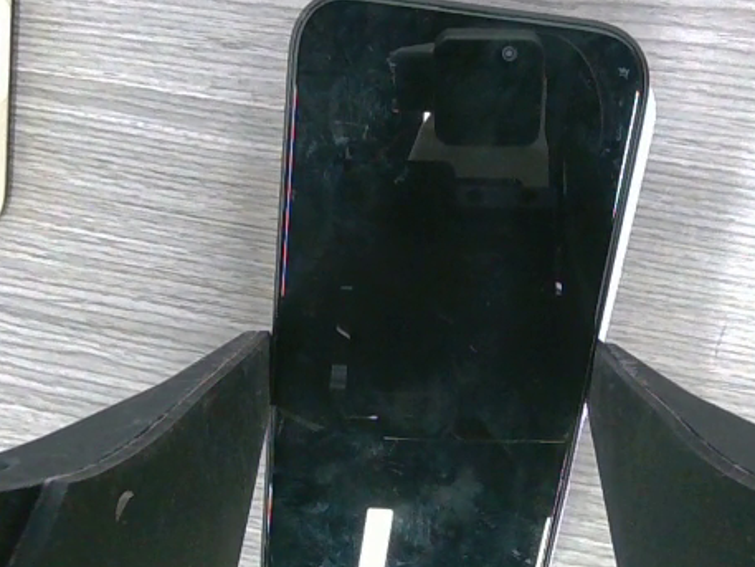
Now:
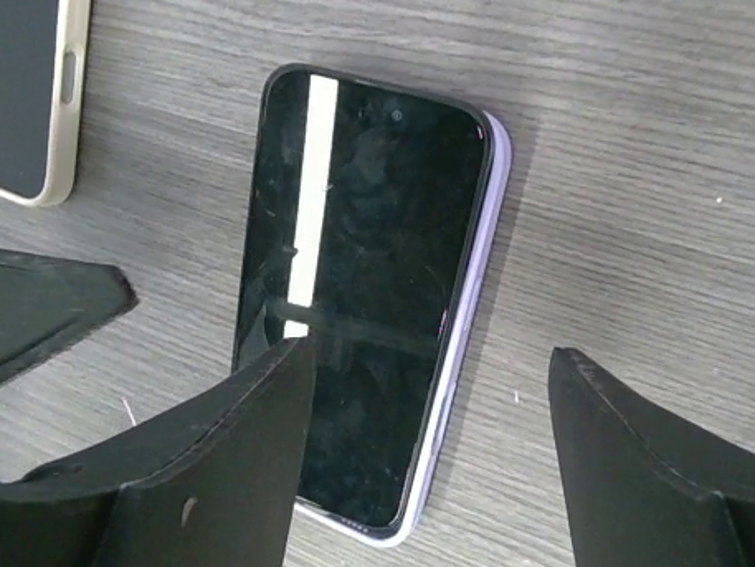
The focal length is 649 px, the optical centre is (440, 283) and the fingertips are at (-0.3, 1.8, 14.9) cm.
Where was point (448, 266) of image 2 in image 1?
[594, 259]
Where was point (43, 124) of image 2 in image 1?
out of view
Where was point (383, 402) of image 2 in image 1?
[506, 464]
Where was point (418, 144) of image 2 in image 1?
[546, 91]
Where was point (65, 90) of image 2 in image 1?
out of view
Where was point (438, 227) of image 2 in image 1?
[580, 207]
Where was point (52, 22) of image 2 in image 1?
out of view
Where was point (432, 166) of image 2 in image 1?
[568, 120]
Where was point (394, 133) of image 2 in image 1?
[507, 78]
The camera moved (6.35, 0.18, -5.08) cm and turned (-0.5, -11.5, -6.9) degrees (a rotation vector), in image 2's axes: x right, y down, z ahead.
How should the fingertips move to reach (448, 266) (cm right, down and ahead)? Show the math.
Same point in image 1: (594, 259)
Lens distortion: small
Corrected for the turn = (594, 259) rotated by (0.5, 11.5, 6.9) degrees = (743, 280)
Disparity in x = 743 − 448 = 295 px
Pixels from centre = 743 − 440 = 303 px
Depth = (focal length × move right − pixels from centre × move ahead) ÷ disparity = (649 × 6.35 − 303 × (-5.08)) ÷ 295 = (4121.15 − (-1539.24)) ÷ 295 = 5660.39 ÷ 295 = 19.2 cm
Right of the camera = (x − centre x) × depth ÷ focal length = (448 − 440) × 19.2 ÷ 649 = 0.2 cm
Down from the camera = (y − centre y) × depth ÷ focal length = (266 − 283) × 19.2 ÷ 649 = -0.5 cm
From the fingertips = (right, down, depth) − fingertips = (0.2, -0.5, 19.2) − (-0.3, 1.8, 14.9) = (0.5, -2.3, 4.3) cm
Between the fingers? no
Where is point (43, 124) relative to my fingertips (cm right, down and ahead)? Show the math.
Same point in image 1: out of view, so can't triangulate
Depth by eye ≈ 24.0 cm
Right of the camera ≈ -14.9 cm
Down from the camera ≈ -6.0 cm
From the fingertips = (right, down, depth) − fingertips = (-14.9, -6.0, 24.0) − (-0.3, 1.8, 14.9) = (-14.6, -7.8, 9.1) cm
Between the fingers? no
